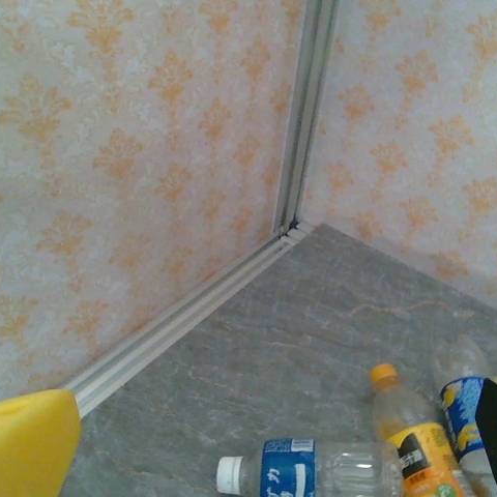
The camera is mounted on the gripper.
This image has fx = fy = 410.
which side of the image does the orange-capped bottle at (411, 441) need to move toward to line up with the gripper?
left
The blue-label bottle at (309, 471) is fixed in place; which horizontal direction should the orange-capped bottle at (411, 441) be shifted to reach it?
left
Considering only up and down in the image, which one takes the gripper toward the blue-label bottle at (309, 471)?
down
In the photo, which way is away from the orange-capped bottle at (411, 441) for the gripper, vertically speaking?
up
